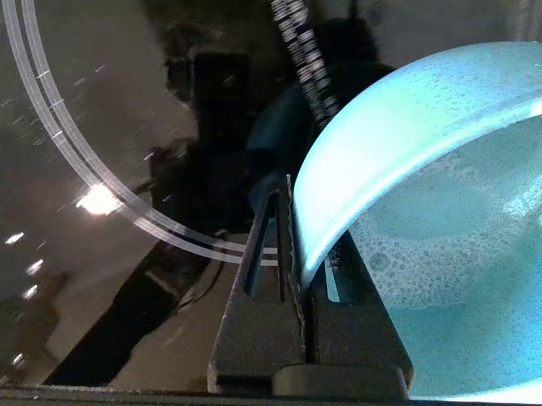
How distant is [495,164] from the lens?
0.147 meters

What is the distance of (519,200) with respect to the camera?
15.1 cm

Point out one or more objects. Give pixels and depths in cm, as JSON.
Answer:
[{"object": "teal bowl", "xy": [459, 213], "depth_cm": 15.9}]

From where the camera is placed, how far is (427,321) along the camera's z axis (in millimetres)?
156

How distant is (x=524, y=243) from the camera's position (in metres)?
0.151

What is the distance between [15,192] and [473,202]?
19.9 cm

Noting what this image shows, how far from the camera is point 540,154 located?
14.0 cm

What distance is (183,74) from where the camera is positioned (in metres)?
0.153

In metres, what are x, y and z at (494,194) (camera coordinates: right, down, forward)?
(0.092, -0.003, 0.153)

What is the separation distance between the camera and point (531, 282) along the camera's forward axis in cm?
14.7

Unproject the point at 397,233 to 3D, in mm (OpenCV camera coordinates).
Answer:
(56, 13, 162)

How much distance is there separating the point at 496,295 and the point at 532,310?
0.042 feet

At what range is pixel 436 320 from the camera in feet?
0.508

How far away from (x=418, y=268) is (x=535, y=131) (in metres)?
0.069

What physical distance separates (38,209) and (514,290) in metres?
0.209
